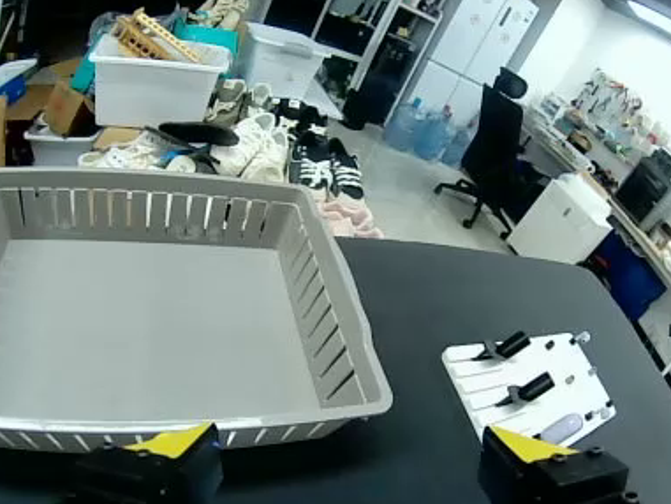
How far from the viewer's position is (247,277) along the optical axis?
0.367 m

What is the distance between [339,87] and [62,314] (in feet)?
10.660

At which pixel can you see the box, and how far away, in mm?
[333, 311], 294 mm

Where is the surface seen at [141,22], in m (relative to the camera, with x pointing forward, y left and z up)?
(0.869, 0.596, 0.722)

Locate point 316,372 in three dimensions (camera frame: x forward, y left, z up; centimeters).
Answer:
(30.3, 1.7, -10.2)

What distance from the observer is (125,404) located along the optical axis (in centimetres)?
22.9

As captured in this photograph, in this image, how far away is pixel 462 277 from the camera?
1.691 feet

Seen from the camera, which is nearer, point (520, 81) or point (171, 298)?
point (171, 298)

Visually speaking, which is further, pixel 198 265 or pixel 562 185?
pixel 562 185

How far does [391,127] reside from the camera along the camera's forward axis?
302.9 cm

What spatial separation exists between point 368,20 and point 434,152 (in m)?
1.339

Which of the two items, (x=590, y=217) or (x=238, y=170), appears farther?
(x=590, y=217)

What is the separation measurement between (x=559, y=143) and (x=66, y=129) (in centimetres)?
343.6

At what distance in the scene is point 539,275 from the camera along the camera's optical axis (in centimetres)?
63.2

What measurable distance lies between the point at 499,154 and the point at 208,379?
237.1 centimetres

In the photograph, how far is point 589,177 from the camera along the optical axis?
2293 millimetres

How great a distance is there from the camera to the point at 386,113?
3292mm

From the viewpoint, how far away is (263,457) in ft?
0.785
